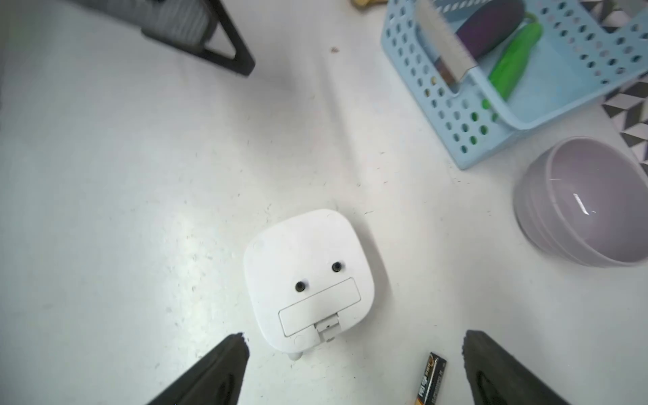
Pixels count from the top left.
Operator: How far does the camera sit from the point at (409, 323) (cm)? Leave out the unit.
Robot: 20.7
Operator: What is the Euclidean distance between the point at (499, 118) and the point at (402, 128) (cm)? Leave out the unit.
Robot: 9.6
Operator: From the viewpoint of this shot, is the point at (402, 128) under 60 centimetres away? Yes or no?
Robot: yes
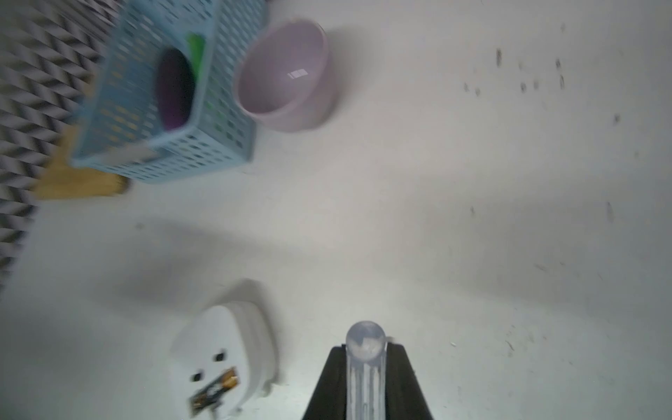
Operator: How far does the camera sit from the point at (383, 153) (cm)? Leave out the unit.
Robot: 24.1
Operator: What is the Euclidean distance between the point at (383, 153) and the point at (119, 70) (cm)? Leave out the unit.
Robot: 40.8
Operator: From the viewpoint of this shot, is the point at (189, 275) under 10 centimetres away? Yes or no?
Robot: no
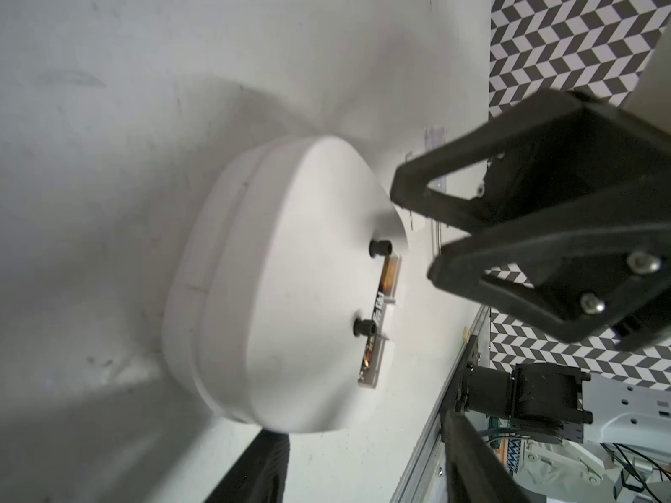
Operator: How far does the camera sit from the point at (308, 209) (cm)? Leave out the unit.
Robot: 8.2
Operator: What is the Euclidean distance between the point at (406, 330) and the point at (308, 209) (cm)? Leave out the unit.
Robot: 20.8
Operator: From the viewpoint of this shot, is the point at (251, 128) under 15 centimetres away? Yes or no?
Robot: yes
